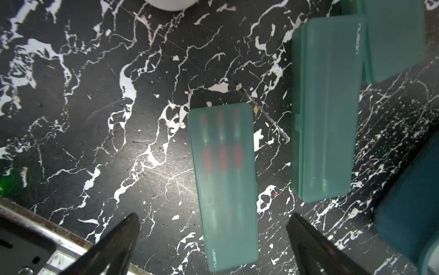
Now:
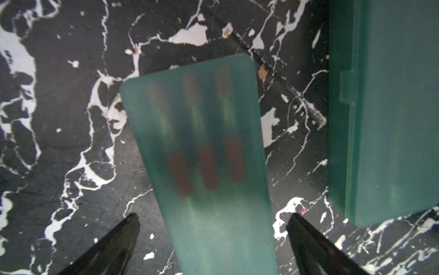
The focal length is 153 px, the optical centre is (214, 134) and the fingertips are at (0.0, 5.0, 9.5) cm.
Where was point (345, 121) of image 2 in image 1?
[298, 140]
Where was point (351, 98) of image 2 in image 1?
[299, 128]
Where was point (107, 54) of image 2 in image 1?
[175, 93]
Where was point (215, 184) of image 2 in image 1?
[228, 166]
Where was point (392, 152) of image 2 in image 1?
[321, 159]
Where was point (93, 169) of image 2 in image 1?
[153, 155]
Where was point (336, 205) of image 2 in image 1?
[294, 191]
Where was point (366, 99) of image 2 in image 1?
[305, 129]
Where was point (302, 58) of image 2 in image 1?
[277, 104]
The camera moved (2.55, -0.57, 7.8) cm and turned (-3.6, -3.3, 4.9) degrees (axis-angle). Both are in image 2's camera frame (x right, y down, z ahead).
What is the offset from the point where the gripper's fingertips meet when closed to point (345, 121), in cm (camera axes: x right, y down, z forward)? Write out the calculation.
Match in image 1: (298, 140)
Lens distortion: small
Without the rotation = (298, 140) rotated by (3.6, 3.3, -4.9) degrees = (310, 123)
Shift in x = 310 - 345 = -35 px
Pixels from centre = 310 - 214 = 96 px
Depth = (focal length × move right - pixels from centre × move ahead) / shift = (153 × 2.55 - 96 × 7.8) / (-35) = (390.15 - 748.8) / (-35) = -358.65 / (-35) = 10.2 cm
Right of the camera = (x - centre x) × depth / focal length = (345 - 214) × 10.2 / 153 = 8.7 cm
Down from the camera = (y - centre y) × depth / focal length = (121 - 134) × 10.2 / 153 = -0.9 cm
From the fingertips = (right, down, depth) - fingertips = (8.7, -0.9, 10.2) - (0.0, 5.0, 9.5) = (8.7, -5.9, 0.7) cm
If I closed now, would that point be between the fingertips? no
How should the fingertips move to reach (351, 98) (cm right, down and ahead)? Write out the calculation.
Match in image 1: (299, 128)
Lens distortion: small
Without the rotation = (299, 128) rotated by (3.6, 3.3, -4.9) degrees = (310, 110)
Shift in x = 310 - 351 = -41 px
Pixels from centre = 310 - 214 = 96 px
Depth = (focal length × move right - pixels from centre × move ahead) / shift = (153 × 2.55 - 96 × 7.8) / (-41) = (390.15 - 748.8) / (-41) = -358.65 / (-41) = 8.7 cm
Right of the camera ≈ 7.8 cm
Down from the camera ≈ -1.9 cm
From the fingertips = (right, down, depth) - fingertips = (7.8, -1.9, 8.7) - (0.0, 5.0, 9.5) = (7.8, -6.9, -0.8) cm
If I closed now, would that point be between the fingertips? no
